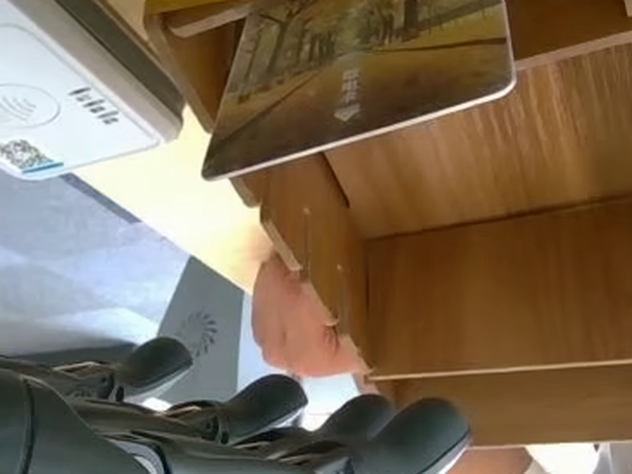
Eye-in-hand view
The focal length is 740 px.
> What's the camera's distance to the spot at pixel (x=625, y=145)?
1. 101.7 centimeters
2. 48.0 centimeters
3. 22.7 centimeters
3
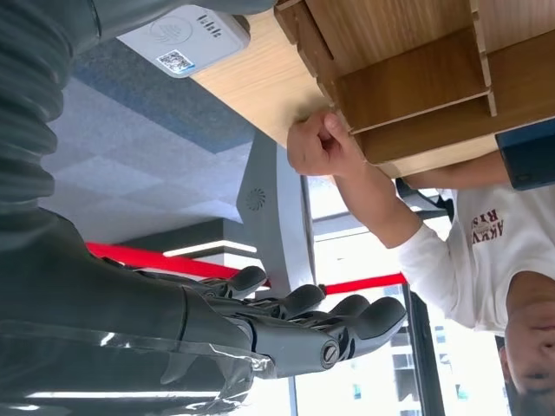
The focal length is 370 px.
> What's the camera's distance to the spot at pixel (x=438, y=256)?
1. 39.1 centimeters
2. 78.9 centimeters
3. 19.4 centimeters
2
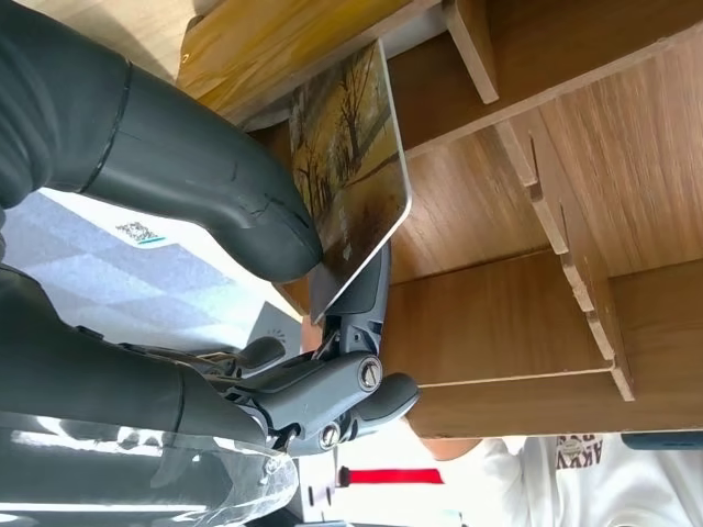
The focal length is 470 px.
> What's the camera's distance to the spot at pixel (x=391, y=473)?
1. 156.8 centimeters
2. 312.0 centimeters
1
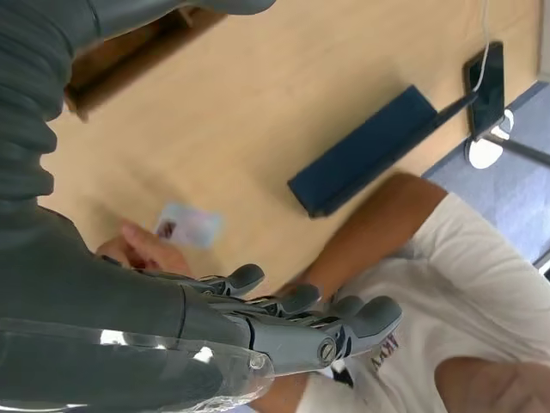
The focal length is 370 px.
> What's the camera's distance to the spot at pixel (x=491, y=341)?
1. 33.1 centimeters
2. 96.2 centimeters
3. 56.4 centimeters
3
